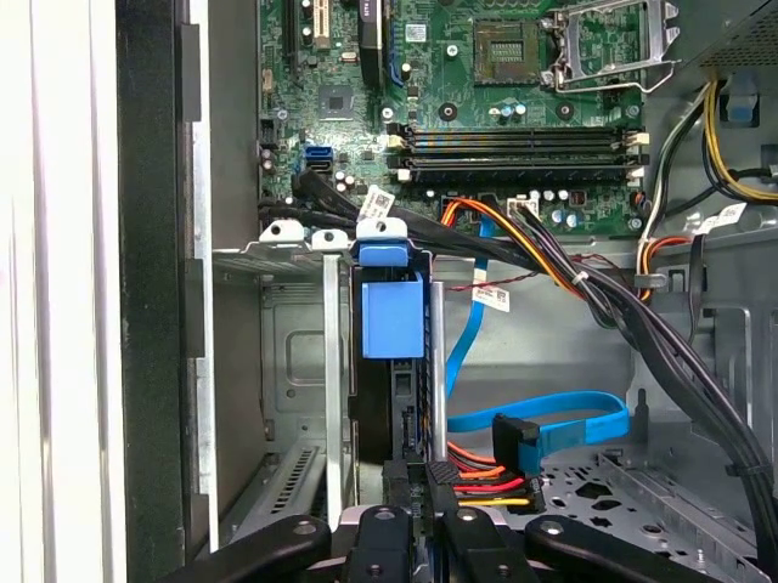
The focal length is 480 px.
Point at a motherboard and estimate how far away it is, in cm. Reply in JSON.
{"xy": [422, 100], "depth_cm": 30.8}
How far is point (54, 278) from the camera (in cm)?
32.6
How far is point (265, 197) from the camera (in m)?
0.299
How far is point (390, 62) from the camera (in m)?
0.293
